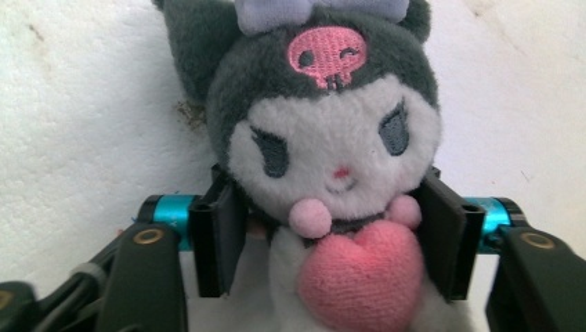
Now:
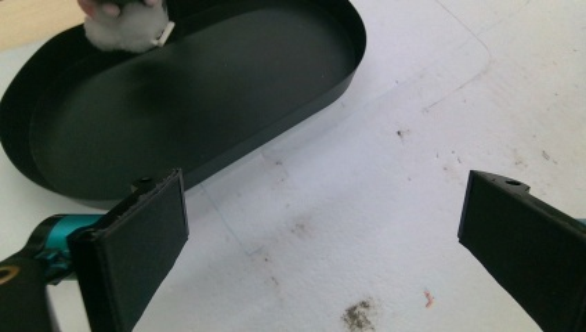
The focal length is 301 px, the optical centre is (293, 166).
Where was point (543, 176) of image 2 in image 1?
out of view
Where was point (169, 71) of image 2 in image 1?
out of view
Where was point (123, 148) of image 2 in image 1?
out of view
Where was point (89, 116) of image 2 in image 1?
out of view
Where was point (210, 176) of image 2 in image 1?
out of view
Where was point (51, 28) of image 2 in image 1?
out of view
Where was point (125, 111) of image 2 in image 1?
out of view
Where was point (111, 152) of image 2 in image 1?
out of view
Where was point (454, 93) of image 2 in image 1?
out of view
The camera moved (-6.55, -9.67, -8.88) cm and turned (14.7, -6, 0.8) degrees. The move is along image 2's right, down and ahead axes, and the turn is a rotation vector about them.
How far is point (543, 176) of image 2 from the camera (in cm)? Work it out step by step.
In image 1: out of view, so can't triangulate
Estimated depth ≈ 27.5 cm
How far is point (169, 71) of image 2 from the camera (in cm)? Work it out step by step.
In image 1: out of view, so can't triangulate
Estimated depth ≈ 26.3 cm
